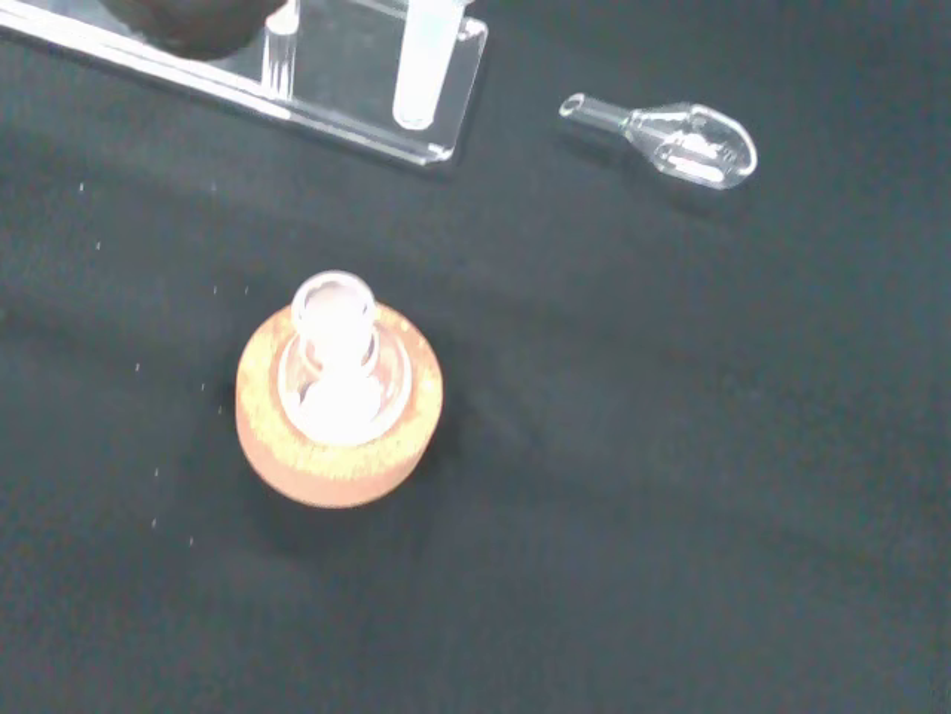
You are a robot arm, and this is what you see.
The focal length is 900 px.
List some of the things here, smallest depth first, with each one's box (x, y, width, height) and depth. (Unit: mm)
clear glass flask: [278, 271, 134, 175], 328 mm
round wooden stand: [236, 303, 207, 206], 333 mm
clear acrylic rack: [0, 0, 487, 167], 458 mm
clear glass flask: [560, 94, 198, 96], 483 mm

